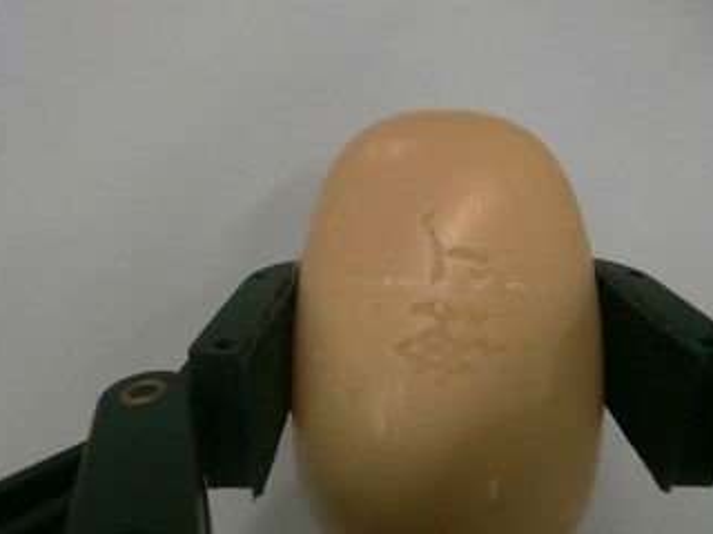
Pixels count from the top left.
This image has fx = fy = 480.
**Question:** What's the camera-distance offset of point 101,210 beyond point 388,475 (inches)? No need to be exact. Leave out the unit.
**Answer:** 3

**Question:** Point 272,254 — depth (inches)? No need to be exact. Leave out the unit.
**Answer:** 6

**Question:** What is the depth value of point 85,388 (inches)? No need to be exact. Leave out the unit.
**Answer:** 5

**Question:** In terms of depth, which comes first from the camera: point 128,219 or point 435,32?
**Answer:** point 128,219

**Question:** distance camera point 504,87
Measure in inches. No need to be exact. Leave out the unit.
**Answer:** 6

